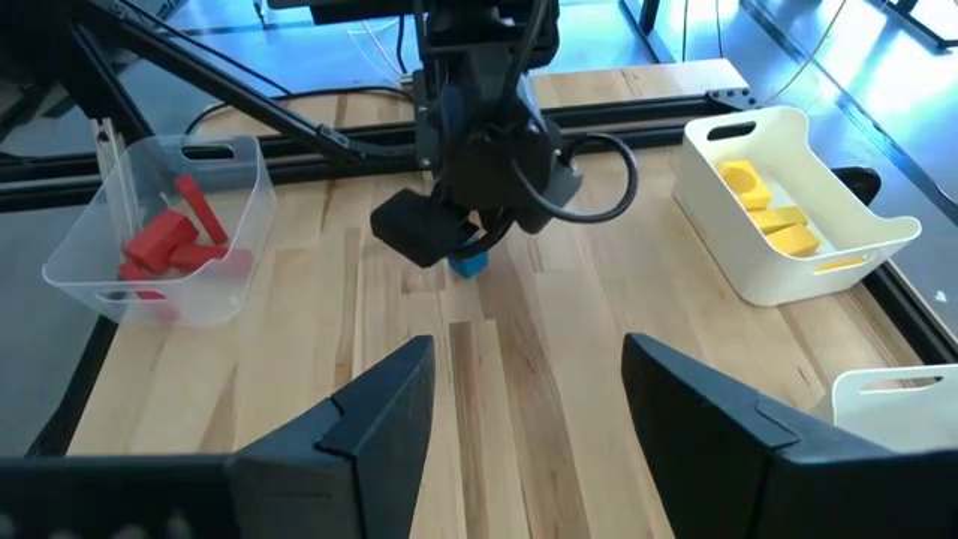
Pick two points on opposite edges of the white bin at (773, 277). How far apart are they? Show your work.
Actual span ~ 21.5 cm
Opposite edges: (715, 117), (851, 286)
Apparent span = sqrt((851 - 715)**2 + (286 - 117)**2) = 217 px
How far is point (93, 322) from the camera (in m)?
0.475
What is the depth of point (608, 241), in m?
0.517
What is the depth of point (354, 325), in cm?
45.8
